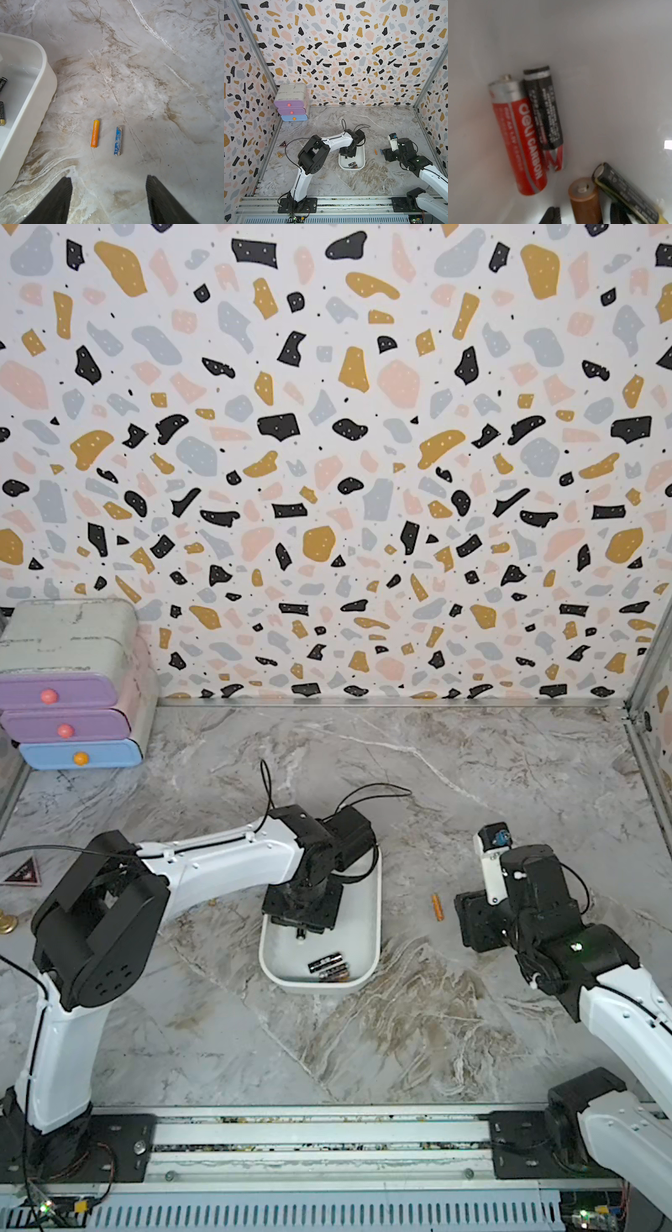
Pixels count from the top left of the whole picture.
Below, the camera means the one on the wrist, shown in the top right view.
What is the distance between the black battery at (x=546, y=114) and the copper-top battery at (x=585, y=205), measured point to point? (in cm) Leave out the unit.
4.1

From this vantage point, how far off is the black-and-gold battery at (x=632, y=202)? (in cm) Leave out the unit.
8.0

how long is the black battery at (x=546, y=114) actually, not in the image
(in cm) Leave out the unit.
4.1

